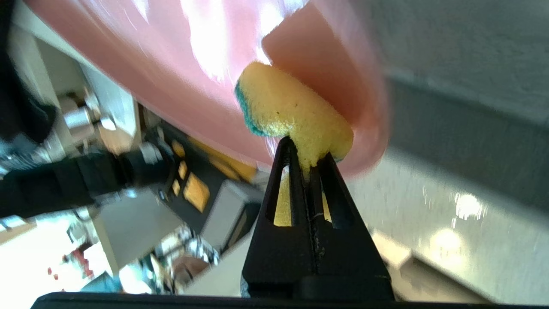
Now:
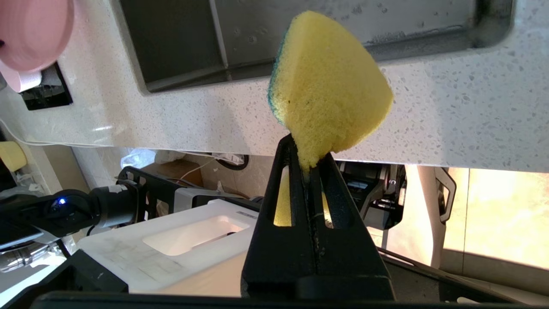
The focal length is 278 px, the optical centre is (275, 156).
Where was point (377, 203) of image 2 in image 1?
hidden
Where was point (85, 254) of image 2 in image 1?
out of view
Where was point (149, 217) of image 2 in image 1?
[180, 190]
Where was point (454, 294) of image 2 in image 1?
out of view
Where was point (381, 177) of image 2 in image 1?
hidden
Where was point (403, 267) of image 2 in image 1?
out of view
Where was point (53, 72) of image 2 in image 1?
out of view
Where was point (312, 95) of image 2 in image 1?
moved
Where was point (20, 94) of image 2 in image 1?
out of view
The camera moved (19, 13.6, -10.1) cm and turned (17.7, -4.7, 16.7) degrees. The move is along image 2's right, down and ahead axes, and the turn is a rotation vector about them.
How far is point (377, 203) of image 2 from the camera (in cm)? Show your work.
Match in image 1: hidden, so can't triangulate
Depth ≈ 111.6 cm
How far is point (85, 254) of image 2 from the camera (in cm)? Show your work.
Match in image 1: out of view, so can't triangulate
Depth ≈ 27.7 cm
